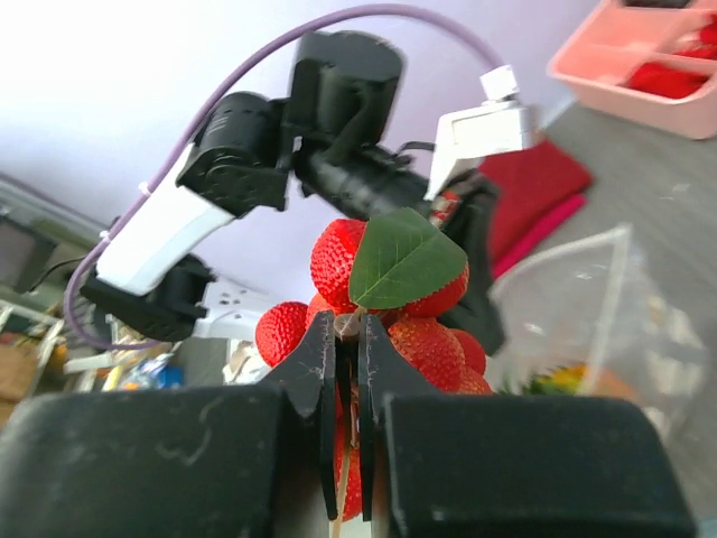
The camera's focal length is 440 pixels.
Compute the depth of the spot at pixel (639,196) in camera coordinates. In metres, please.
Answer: Approximately 0.531 m
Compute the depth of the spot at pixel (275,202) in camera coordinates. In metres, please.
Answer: Approximately 0.331 m
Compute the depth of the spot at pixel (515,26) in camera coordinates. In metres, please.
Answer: Approximately 0.640 m
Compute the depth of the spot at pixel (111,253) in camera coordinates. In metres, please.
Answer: Approximately 0.413 m
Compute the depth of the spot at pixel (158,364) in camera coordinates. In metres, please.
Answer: Approximately 3.450 m
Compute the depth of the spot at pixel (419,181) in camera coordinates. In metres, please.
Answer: Approximately 0.311 m
